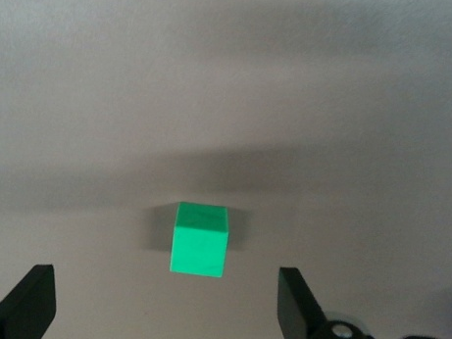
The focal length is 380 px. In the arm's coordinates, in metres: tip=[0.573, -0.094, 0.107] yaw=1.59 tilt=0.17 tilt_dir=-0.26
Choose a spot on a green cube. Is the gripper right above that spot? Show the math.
Green cube: pixel (200, 240)
Going straight down, the gripper lands at: (180, 216)
Offset right in the image: about 0.013 m
Offset up in the image: about -0.011 m
Image right, in the arm's axes = (cos(yaw), sin(yaw)) = (cos(1.59), sin(1.59)) = (-0.019, 1.000)
Image up, in the arm's axes = (-sin(yaw), cos(yaw)) = (-1.000, -0.019)
Move = offset right * image right + offset up * image up = 0.013 * (-0.019, 1.000) + (-0.011) * (-1.000, -0.019) = (0.011, 0.013) m
Goal = tip + move = (0.573, -0.094) + (0.011, 0.013) = (0.584, -0.081) m
Length of the move = sqrt(0.011^2 + 0.013^2) = 0.017 m
Lined up (within 0.02 m)? 0.017 < 0.02, so yes
